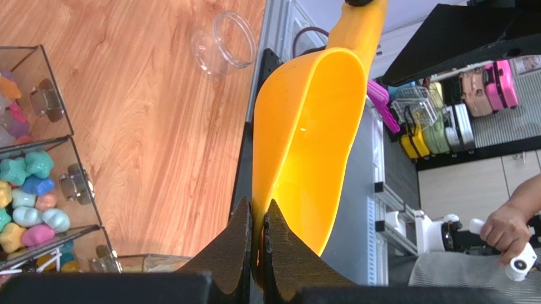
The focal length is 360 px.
the yellow scoop left/right of gripper ... right
the blue candy at pixel [38, 186] lateral offset from jaws (centimeters; positive means right) ... -18.8
forward gap from fingertips along the gripper's axis to the blue candy at pixel [38, 186] (centimeters) ... 9.6
